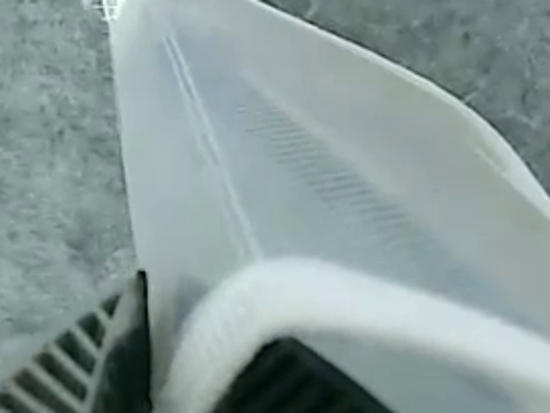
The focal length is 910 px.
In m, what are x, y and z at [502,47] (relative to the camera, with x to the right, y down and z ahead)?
(0.073, -0.051, 0.294)

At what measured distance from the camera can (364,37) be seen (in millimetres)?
288

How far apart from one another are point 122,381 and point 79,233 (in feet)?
0.521

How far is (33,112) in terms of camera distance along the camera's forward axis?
0.268 metres

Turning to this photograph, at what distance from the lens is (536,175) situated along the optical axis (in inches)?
11.47

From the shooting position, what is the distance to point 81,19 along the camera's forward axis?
0.895 ft

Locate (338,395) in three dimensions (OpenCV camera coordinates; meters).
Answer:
(0.007, 0.021, 0.101)

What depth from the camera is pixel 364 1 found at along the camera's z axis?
0.289 meters

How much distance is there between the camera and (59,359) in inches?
4.32

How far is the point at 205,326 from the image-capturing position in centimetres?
11.2

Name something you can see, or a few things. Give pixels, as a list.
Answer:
- translucent white pouch [377,199]

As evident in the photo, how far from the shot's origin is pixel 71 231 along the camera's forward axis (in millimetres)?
266
